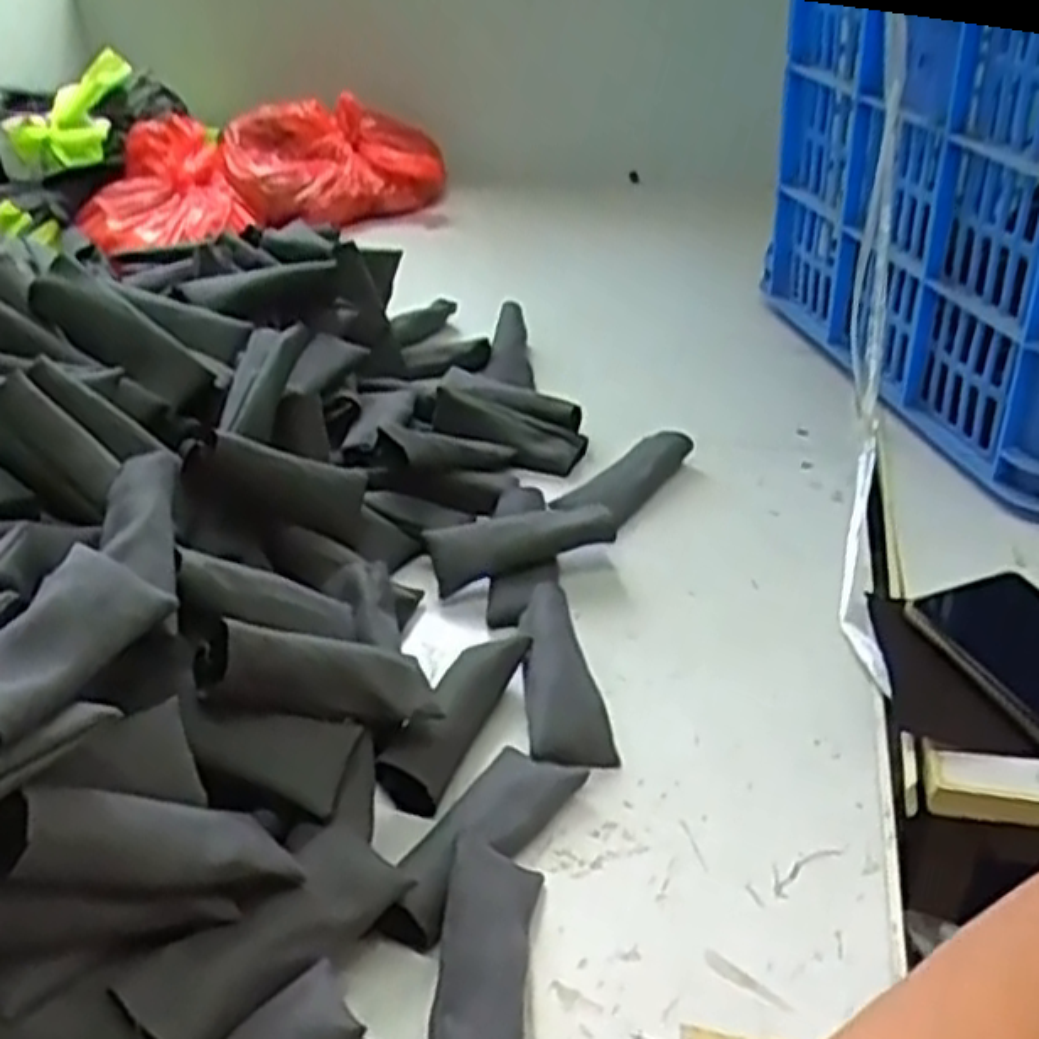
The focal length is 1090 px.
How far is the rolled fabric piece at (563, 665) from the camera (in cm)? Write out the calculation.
Endpoints: (540, 582), (587, 767)
Real span ≈ 9.3 cm
Span in pixels = √((587 - 540)² + (767 - 582)²) = 191 px
Depth = focal length · real span / span in pixels = 1090 · 9.3 / 191 = 53.1 cm
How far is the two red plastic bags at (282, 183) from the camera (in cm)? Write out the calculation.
Endpoints: (76, 219), (446, 169)
Real span ≈ 36.9 cm
Span in pixels = √((446 - 76)² + (219 - 169)²) = 373 px
Depth = focal length · real span / span in pixels = 1090 · 36.9 / 373 = 107.8 cm
